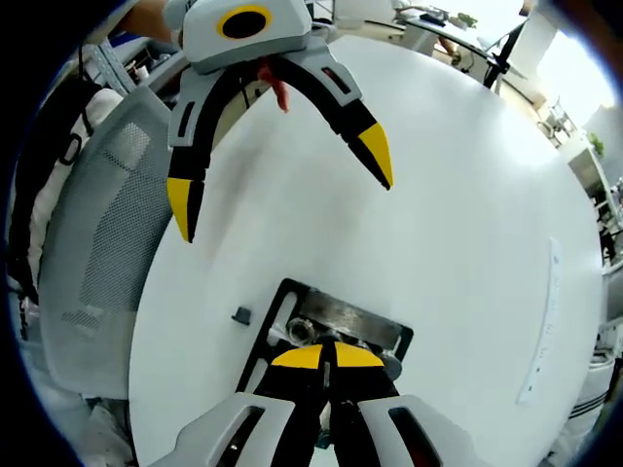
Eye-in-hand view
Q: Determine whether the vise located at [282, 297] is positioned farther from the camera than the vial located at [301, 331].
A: Yep.
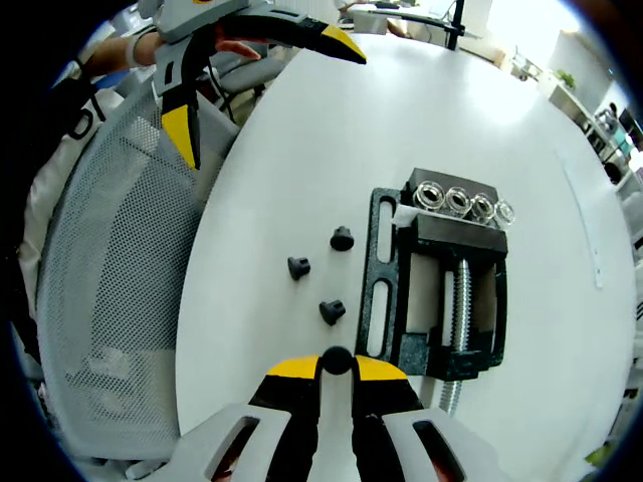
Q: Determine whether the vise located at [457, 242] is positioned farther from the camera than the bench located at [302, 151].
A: Nope.
